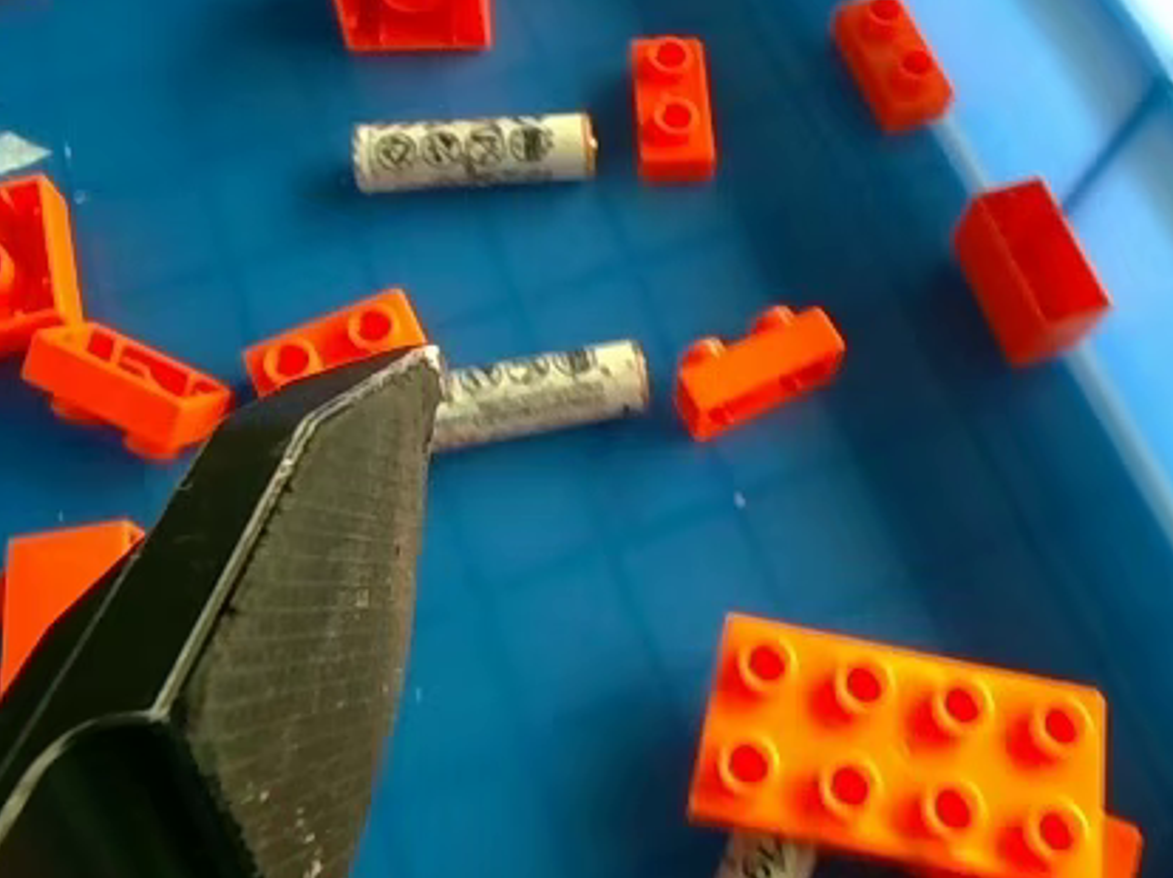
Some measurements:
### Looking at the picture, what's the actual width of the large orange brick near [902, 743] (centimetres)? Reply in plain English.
The large orange brick near [902, 743] has a width of 2.9 cm.

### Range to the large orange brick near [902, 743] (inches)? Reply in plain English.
The camera sees the large orange brick near [902, 743] at a depth of 6.4 in.

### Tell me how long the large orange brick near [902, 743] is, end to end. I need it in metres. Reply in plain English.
The object referred to as the large orange brick near [902, 743] is roughly 0.059 m long.

